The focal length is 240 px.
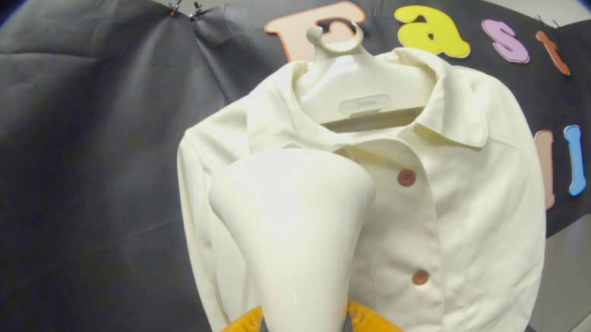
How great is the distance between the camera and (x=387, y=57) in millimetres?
235

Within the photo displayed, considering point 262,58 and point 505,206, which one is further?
point 262,58

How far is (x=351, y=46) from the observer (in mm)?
227

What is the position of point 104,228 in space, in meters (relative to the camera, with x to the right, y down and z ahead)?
(-0.315, 0.102, 0.290)

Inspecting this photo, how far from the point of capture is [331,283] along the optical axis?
0.093 metres

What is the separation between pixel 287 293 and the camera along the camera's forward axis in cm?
9.0

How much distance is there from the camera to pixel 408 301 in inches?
6.59

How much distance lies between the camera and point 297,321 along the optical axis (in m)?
0.083

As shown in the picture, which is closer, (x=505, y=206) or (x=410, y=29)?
(x=505, y=206)

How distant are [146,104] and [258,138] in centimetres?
38.8

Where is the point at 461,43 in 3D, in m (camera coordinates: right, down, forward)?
(0.491, -0.456, 0.520)

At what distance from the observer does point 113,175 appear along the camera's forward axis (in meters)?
0.337

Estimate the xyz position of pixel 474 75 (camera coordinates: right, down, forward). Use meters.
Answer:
(0.207, -0.133, 0.210)

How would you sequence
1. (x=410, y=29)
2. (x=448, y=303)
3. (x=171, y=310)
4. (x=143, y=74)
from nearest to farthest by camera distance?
(x=448, y=303) < (x=171, y=310) < (x=143, y=74) < (x=410, y=29)

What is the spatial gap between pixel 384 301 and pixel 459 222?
0.344ft

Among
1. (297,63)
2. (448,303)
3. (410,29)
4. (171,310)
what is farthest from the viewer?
(410,29)

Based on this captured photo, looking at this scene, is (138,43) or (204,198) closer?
(204,198)

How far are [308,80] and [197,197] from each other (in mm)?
173

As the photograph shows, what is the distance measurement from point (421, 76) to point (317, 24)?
0.535m

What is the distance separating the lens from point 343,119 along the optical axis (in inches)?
8.23

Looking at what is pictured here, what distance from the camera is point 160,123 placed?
1.484ft

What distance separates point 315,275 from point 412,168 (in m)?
0.129

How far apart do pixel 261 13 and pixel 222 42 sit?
163mm
